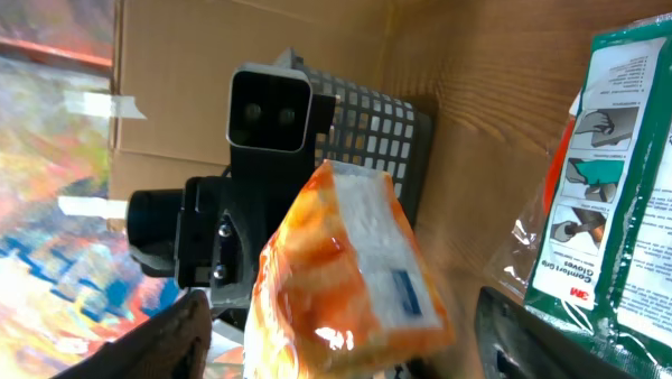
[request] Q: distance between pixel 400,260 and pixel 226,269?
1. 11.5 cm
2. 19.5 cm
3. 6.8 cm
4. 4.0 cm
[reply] 1.
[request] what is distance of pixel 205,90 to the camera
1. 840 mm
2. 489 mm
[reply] 1.
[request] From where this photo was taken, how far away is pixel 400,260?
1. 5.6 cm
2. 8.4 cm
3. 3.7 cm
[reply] 2.
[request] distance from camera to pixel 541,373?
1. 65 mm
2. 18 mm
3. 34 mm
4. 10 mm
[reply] 1.
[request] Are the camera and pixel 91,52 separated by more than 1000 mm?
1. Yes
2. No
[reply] 2.
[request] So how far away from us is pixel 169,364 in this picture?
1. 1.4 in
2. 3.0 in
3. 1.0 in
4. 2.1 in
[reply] 2.
